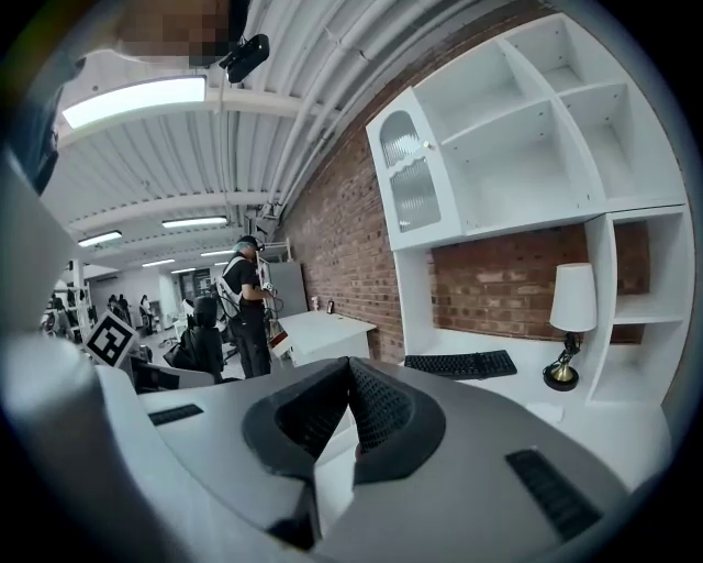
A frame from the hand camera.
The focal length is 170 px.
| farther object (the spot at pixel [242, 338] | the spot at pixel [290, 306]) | spot at pixel [290, 306] |
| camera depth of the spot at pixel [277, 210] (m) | 2.63 |
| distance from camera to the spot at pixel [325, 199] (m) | 1.71 |
